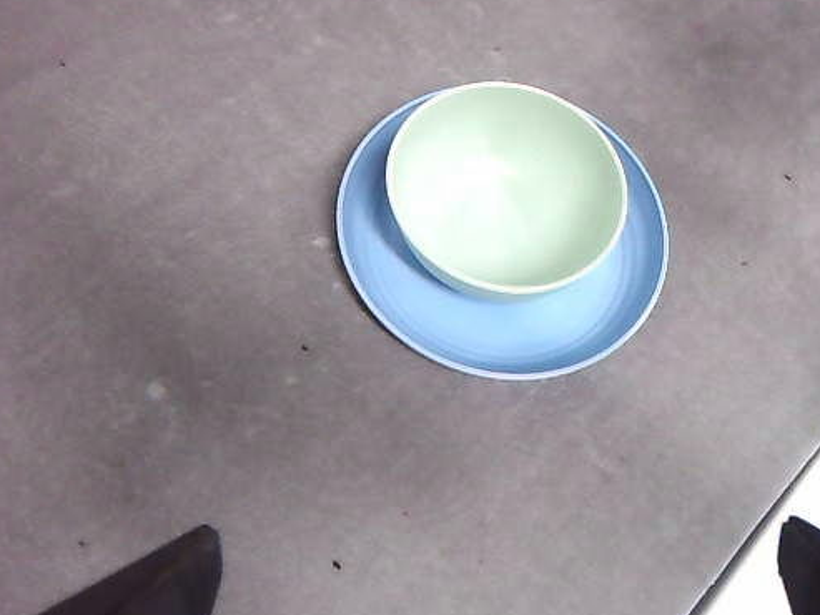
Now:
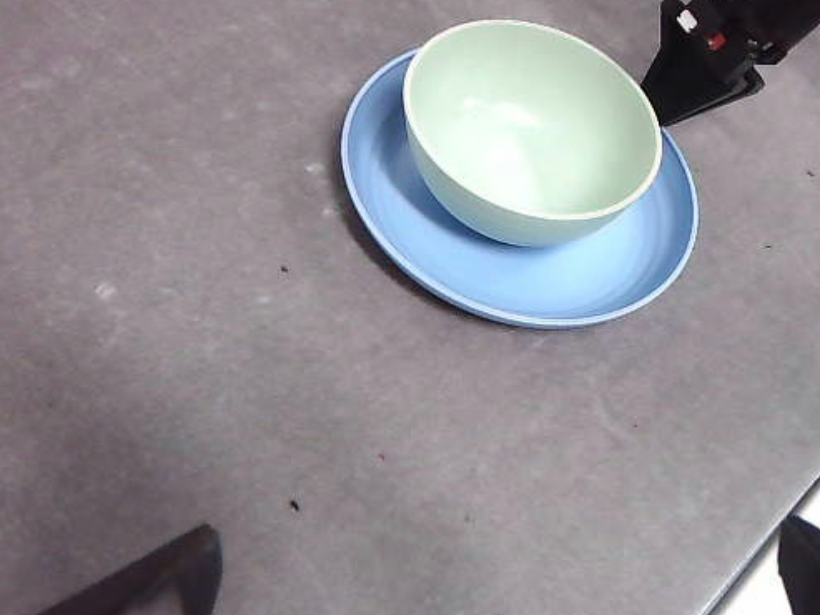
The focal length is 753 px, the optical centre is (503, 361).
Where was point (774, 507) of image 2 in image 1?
[745, 521]
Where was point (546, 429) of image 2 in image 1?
[544, 472]
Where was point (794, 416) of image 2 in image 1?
[765, 432]
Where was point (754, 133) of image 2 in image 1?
[732, 140]
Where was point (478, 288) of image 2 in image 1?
[476, 345]
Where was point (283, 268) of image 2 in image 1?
[304, 347]
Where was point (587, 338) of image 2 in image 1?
[577, 380]
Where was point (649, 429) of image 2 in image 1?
[635, 461]
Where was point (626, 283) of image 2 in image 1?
[609, 324]
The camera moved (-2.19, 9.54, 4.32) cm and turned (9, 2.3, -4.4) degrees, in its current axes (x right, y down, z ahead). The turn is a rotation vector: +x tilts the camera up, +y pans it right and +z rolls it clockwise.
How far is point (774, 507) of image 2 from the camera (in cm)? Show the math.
In image 1: (745, 521)
Lens distortion: small
Corrected for the turn = (745, 521) rotated by (-9, -2.3, 4.4) degrees = (705, 665)
Shift in y = 665 - 507 = 158 px
Pixels from centre = 665 - 361 = 304 px
Depth = (focal length * move down - pixels from centre * move ahead) / shift = (753 * 9.54 - 304 * 4.32) / 158 = (7183.62 - 1313.28) / 158 = 5870.34 / 158 = 37.2 cm
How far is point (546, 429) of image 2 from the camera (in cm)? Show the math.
In image 1: (544, 472)
Lens distortion: small
Corrected for the turn = (544, 472) rotated by (-9, -2.3, 4.4) degrees = (501, 598)
Shift in y = 598 - 429 = 169 px
Pixels from centre = 598 - 361 = 237 px
Depth = (focal length * move down - pixels from centre * move ahead) / shift = (753 * 9.54 - 237 * 4.32) / 169 = (7183.62 - 1023.84) / 169 = 6159.78 / 169 = 36.4 cm
